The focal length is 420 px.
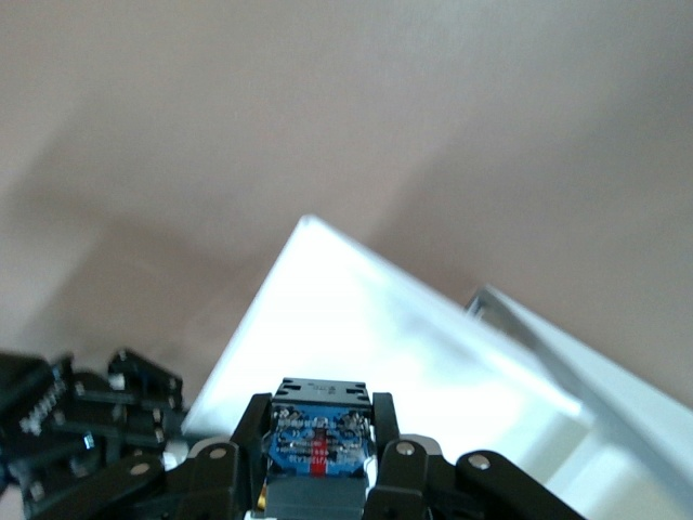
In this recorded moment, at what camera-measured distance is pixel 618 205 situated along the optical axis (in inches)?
14.61

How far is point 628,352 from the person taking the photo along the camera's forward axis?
0.400 meters

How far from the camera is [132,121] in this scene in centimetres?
37.8

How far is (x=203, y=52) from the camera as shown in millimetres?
362

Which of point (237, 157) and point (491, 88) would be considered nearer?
point (491, 88)

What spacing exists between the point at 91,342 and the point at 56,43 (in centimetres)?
28.3

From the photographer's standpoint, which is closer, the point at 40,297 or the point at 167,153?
the point at 167,153

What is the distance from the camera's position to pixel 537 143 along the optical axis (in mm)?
364

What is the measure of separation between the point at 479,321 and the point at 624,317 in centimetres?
14.1

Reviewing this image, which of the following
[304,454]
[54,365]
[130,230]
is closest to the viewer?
[304,454]

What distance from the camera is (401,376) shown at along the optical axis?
35.7cm

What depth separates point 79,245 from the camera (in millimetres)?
406

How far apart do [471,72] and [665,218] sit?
8.57 inches

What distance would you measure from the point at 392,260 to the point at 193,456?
293mm

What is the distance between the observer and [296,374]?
363mm

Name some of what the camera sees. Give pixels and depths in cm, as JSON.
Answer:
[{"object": "white drawer", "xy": [369, 347], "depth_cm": 35.3}]

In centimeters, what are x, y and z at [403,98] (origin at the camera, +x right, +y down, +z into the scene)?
(4.7, -14.2, 36.2)

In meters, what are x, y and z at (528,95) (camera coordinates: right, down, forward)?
(0.154, -0.142, 0.356)
